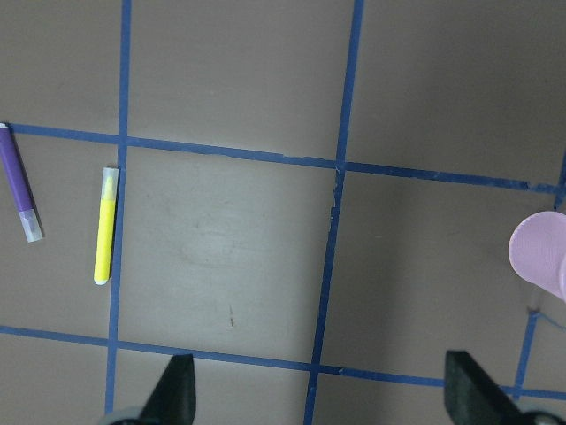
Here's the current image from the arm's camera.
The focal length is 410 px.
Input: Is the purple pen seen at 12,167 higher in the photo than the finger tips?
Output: Yes.
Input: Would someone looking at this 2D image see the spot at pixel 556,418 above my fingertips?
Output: No.
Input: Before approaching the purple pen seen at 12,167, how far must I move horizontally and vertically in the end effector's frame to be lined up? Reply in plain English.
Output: Aligning the claw with the purple pen seen at 12,167 in the tool frame takes 31.4 cm to the left and 7.5 cm up.
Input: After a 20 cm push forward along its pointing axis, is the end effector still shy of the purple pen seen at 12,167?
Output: yes
